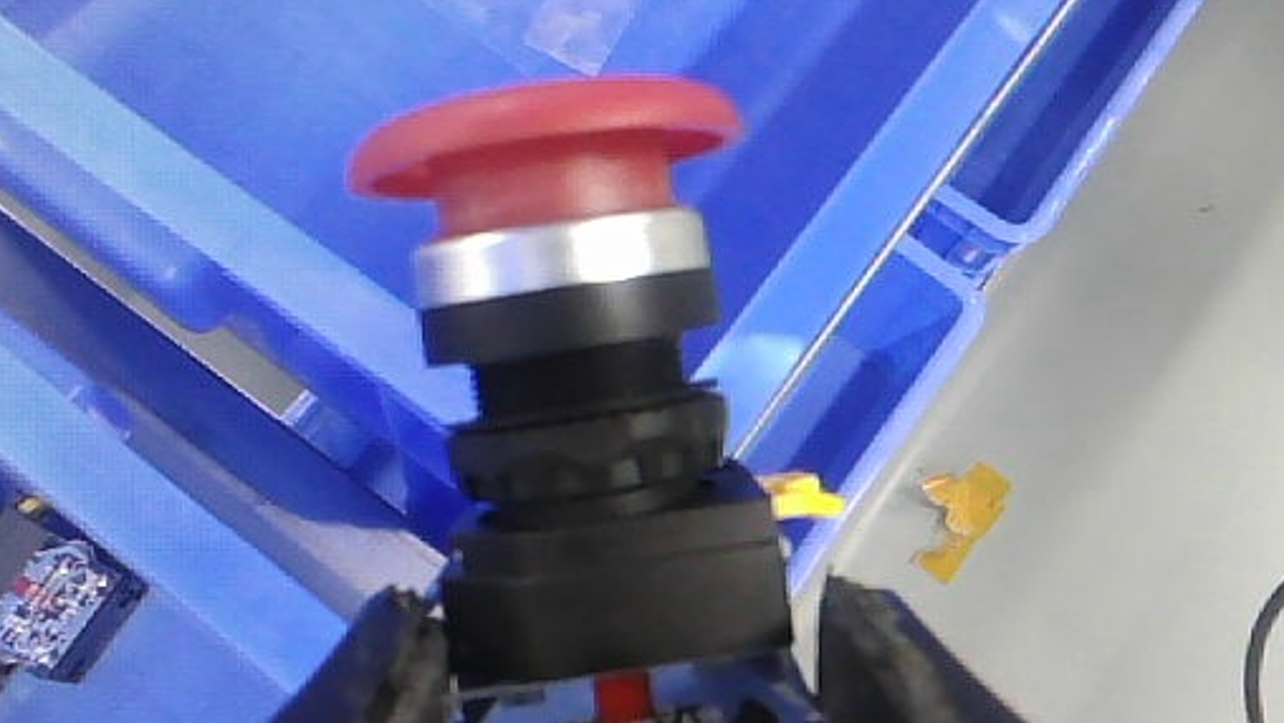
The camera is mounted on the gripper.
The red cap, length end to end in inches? 1.4 inches or so.
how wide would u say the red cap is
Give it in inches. The red cap: about 0.4 inches.
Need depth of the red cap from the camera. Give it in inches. The depth is 4.1 inches.
